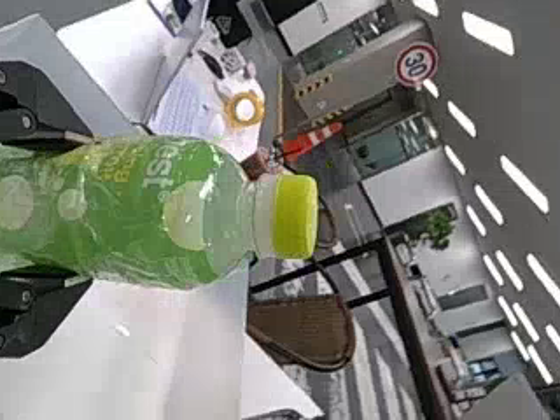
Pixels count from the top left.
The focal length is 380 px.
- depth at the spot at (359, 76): 7.8 metres.
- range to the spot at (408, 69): 4.4 metres.
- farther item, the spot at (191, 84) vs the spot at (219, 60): The spot at (219, 60).
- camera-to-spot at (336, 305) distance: 1.5 metres.
